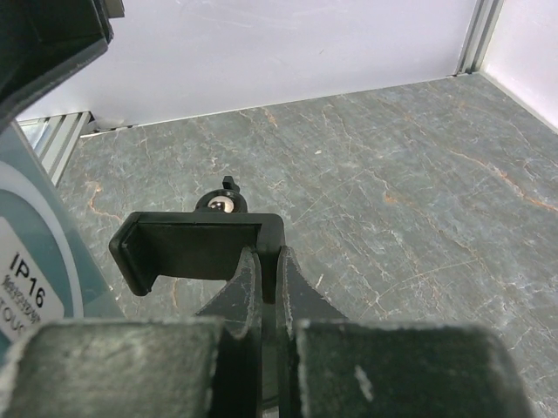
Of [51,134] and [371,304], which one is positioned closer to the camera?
[371,304]

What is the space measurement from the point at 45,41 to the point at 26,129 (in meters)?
0.643

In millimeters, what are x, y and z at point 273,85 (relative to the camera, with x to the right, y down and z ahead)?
(-8, -234, 640)

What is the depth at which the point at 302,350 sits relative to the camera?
0.118 ft

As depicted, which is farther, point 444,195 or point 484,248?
point 444,195

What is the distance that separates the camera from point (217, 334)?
0.115ft

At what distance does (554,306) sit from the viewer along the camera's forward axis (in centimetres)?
30.1

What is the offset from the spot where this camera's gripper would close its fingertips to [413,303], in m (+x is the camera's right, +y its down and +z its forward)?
(0.129, 0.066, 0.166)

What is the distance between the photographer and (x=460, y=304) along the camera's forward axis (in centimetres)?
31.1

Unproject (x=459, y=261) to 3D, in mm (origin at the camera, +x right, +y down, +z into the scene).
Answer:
(184, 52, 342)

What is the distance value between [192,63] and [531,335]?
59.6cm

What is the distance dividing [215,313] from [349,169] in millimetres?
393

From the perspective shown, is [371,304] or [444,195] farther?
[444,195]

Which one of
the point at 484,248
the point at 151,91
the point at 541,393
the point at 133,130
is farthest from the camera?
the point at 151,91

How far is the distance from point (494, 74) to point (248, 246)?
641 mm

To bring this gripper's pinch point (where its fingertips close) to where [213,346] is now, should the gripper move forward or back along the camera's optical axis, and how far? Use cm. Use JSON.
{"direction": "back", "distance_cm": 11.6}

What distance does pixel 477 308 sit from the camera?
12.08 inches

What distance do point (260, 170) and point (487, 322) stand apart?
30.9cm

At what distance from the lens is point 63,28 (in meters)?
0.092

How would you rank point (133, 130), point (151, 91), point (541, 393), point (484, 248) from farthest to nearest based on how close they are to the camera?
point (151, 91), point (133, 130), point (484, 248), point (541, 393)

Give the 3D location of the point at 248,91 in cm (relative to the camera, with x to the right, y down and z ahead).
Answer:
(-5.4, -22.3, 64.2)

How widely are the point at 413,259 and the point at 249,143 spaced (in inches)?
11.24

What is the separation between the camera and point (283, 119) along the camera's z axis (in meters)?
0.547

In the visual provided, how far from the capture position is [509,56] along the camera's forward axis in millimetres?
562

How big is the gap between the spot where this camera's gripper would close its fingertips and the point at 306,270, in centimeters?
20.9

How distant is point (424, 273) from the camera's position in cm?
33.7

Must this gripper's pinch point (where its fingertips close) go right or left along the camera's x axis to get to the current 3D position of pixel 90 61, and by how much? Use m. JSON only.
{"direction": "left", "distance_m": 0.051}
